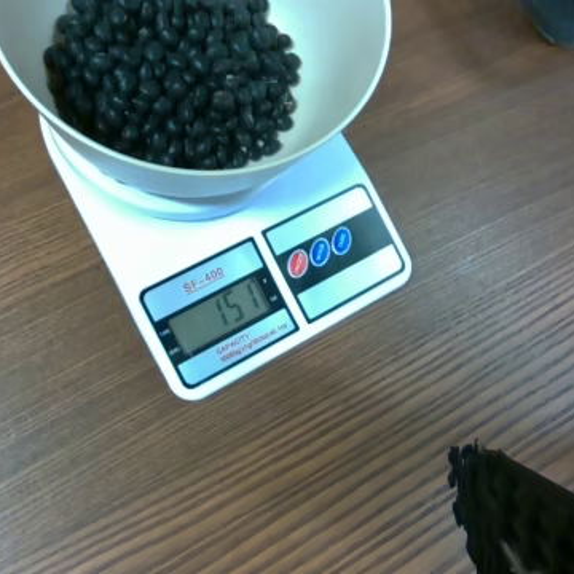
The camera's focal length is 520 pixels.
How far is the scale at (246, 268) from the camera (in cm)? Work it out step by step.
Physical span ~ 15.0 cm
Edge pixels: (108, 267), (346, 143)
Apparent span = sqrt((346 - 108)**2 + (267 - 143)**2) = 268 px
Depth = focal length * physical span / apparent span = 520 * 15.0 / 268 = 29.1 cm
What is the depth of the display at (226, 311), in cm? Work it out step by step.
Physical span ~ 5.0 cm
Edge pixels: (177, 338), (262, 293)
Apparent span = sqrt((262 - 177)**2 + (338 - 293)**2) = 96 px
Depth = focal length * physical span / apparent span = 520 * 5.0 / 96 = 27.1 cm
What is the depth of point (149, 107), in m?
0.238
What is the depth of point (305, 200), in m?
0.284
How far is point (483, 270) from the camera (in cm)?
31.8
